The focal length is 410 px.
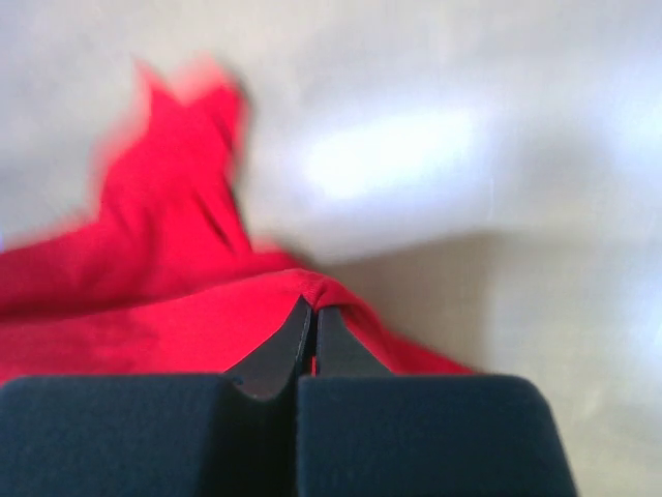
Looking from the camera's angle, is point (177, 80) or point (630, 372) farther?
point (177, 80)

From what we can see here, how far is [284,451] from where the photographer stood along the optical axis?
57 mm

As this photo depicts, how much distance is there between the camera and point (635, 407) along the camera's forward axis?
21.8 cm

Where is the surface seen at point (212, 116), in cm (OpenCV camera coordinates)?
(-9.6, -10.7, 32.3)

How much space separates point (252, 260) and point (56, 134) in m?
0.29

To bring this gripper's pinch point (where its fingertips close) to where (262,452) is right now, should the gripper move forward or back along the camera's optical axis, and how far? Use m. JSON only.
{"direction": "back", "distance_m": 0.094}

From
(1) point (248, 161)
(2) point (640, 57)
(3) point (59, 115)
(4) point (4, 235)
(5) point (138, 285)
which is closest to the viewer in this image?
(2) point (640, 57)

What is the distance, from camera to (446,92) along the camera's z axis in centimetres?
23.4

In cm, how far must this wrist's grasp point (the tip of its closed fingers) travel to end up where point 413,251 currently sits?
12.9

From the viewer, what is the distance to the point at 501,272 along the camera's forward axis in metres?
0.24

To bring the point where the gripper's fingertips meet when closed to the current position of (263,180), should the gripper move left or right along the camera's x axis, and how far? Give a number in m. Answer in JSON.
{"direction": "left", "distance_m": 0.048}

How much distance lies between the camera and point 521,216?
0.746 feet

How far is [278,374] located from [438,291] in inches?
7.73

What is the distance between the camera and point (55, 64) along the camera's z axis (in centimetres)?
41.3

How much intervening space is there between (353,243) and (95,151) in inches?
11.73

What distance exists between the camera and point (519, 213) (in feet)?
0.75

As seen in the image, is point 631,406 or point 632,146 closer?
point 632,146

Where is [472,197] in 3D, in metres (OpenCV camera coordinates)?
(0.081, -0.032, 0.238)

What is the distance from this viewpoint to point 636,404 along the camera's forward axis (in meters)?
0.22

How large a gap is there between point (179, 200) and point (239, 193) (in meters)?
0.07

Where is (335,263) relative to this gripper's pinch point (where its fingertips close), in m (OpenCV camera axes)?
(0.007, -0.011, 0.145)

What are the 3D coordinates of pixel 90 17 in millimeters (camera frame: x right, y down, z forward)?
(-223, -216, 372)

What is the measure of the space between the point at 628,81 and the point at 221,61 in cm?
26.1

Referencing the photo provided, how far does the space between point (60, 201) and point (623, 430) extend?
549mm

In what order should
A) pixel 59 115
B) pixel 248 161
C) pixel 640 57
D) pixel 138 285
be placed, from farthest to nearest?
pixel 59 115 → pixel 138 285 → pixel 248 161 → pixel 640 57

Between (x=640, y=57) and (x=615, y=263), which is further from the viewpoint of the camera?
(x=615, y=263)

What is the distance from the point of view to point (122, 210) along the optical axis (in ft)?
1.25
